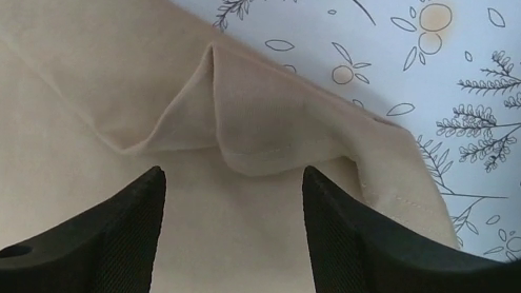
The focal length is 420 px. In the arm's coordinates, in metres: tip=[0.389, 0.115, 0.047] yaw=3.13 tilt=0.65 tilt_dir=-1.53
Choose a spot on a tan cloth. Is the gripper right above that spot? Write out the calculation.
Tan cloth: pixel (44, 67)
Spot straight below the gripper: (233, 170)
Offset right in the image ≈ -0.078 m
Offset up in the image ≈ 0.036 m
Image right, in the arm's axes = (cos(yaw), sin(yaw)) = (cos(3.13), sin(3.13)) = (-1.000, 0.012)
Image up, in the arm's axes = (-sin(yaw), cos(yaw)) = (-0.012, -1.000)
Move = offset right * image right + offset up * image up = -0.078 * (-1.000, 0.012) + 0.036 * (-0.012, -1.000) = (0.078, -0.037) m
New position = tip + move = (0.389, 0.115) + (0.078, -0.037) = (0.467, 0.078) m
Length of the move = sqrt(0.078^2 + (-0.037)^2) = 0.086 m
Lined up (within 0.02 m)? 0.086 >= 0.02, so no
